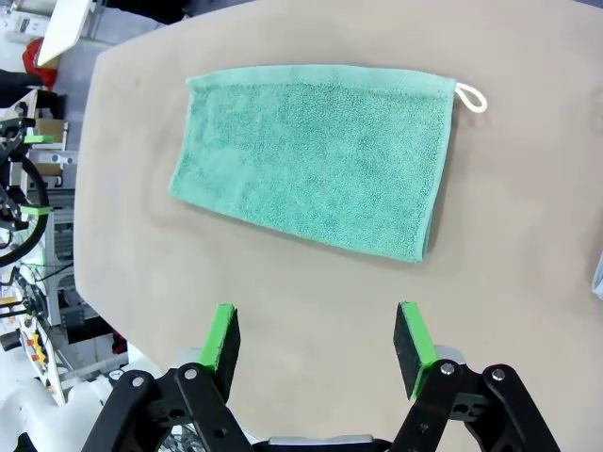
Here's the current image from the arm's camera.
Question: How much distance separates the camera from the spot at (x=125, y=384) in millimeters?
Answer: 89 millimeters

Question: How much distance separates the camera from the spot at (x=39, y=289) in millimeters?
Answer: 1333 millimeters

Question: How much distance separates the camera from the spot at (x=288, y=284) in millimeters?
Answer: 383 millimeters

